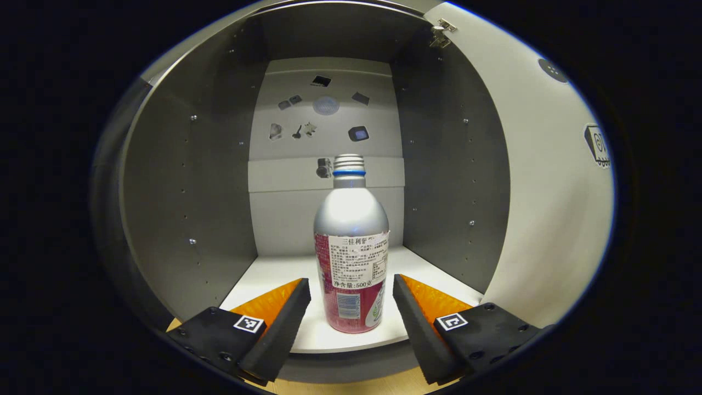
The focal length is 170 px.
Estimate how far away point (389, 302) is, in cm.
19.0
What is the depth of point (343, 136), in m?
0.39
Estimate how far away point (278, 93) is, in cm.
35.5
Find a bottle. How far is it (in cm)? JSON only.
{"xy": [352, 228], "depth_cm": 11.8}
